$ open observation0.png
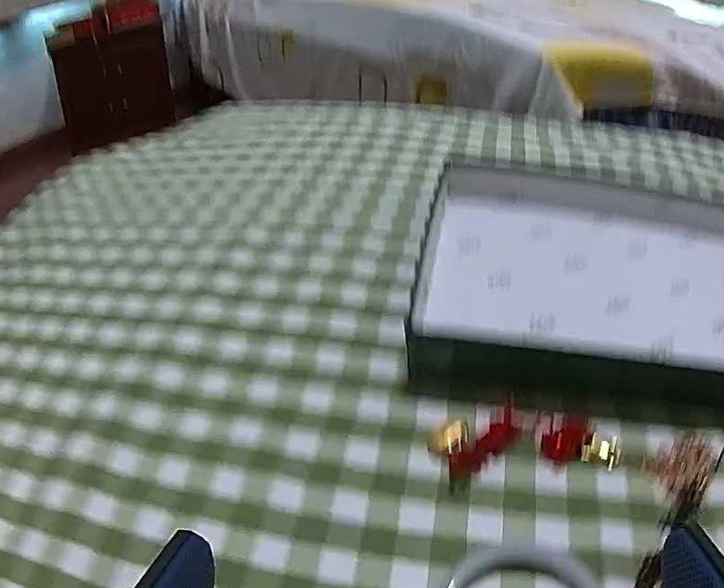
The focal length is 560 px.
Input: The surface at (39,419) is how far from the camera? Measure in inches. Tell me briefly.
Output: 10.6 inches from the camera.
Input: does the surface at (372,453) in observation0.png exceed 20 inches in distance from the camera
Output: Nope.
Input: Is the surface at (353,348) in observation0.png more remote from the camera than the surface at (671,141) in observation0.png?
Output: Nope.
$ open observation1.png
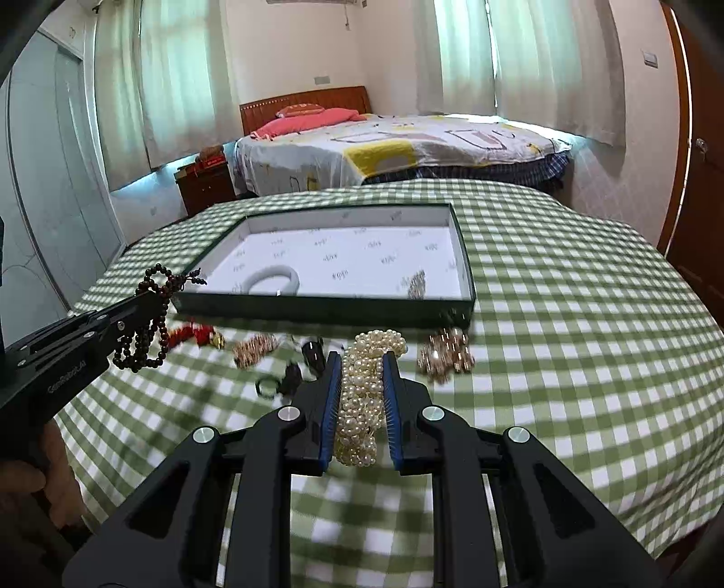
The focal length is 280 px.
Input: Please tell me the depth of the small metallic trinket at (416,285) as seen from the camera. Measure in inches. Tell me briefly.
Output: Maybe 10.5 inches.
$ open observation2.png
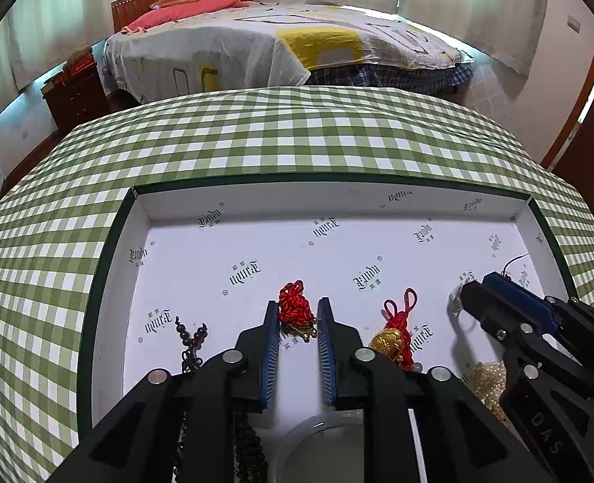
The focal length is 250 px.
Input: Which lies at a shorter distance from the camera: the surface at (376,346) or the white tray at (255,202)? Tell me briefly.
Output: The surface at (376,346) sits closer.
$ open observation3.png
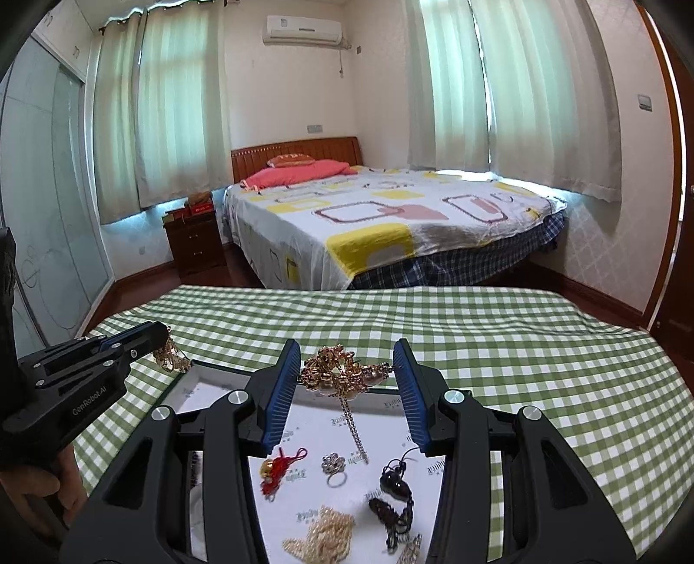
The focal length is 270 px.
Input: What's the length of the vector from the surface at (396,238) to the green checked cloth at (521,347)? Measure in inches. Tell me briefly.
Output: Just about 15.1 inches.
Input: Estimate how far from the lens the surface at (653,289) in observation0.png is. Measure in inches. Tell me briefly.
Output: Its depth is about 13.1 inches.
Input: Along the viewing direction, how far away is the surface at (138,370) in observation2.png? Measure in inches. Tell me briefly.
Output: It's 4.1 inches away.
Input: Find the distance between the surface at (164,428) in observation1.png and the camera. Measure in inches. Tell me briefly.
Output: Roughly 6.5 inches.
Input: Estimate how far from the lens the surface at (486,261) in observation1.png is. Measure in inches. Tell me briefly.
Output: About 11.9 inches.
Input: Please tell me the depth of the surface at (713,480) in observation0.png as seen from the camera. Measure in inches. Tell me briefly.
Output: Looks like 8.5 inches.
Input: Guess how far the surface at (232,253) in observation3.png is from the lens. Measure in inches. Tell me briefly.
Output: Its depth is about 88.9 inches.
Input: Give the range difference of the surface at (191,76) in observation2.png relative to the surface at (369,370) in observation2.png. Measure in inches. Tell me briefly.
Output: by 17.1 inches
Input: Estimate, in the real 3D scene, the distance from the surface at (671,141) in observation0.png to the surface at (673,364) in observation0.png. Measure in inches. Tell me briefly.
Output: About 19.5 inches.
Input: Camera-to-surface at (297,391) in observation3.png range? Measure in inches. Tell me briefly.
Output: The depth is 10.4 inches.
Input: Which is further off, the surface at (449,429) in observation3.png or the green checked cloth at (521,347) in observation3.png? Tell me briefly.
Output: The green checked cloth at (521,347) in observation3.png.
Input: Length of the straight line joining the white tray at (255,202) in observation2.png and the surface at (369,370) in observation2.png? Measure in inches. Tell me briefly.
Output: roughly 4.6 inches
